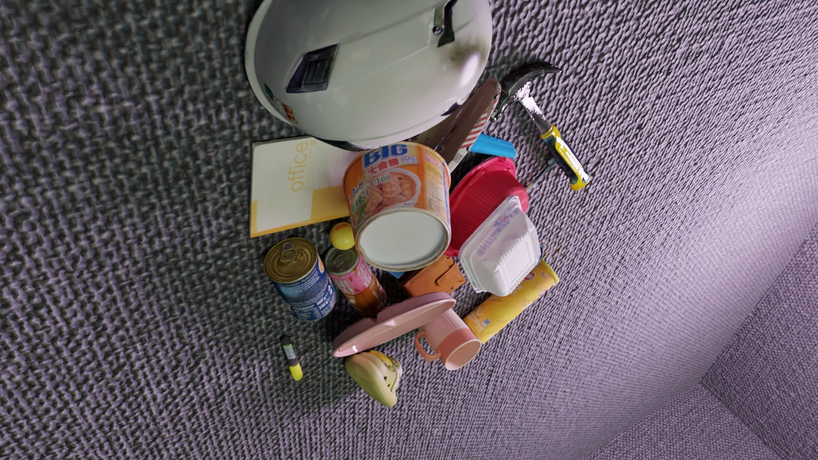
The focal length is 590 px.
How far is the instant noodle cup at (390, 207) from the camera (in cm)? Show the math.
Edges: (398, 142), (398, 272)
Actual size ≈ 16.9 cm
Size in the image = 272 - 142 = 130 px
Depth = focal length · actual size / size in the image = 590 · 16.9 / 130 = 76.7 cm
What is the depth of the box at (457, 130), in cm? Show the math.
Edges: (497, 80), (436, 151)
Actual size ≈ 12.8 cm
Size in the image = √((497 - 436)² + (151 - 80)²) = 94 px
Depth = focal length · actual size / size in the image = 590 · 12.8 / 94 = 80.3 cm
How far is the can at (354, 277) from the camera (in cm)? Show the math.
Edges: (330, 247), (379, 311)
Actual size ≈ 12.6 cm
Size in the image = √((379 - 330)² + (311 - 247)²) = 81 px
Depth = focal length · actual size / size in the image = 590 · 12.6 / 81 = 91.8 cm
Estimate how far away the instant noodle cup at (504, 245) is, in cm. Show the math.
Edges: (532, 222), (471, 285)
Actual size ≈ 14.2 cm
Size in the image = √((532 - 471)² + (285 - 222)²) = 88 px
Depth = focal length · actual size / size in the image = 590 · 14.2 / 88 = 95.2 cm
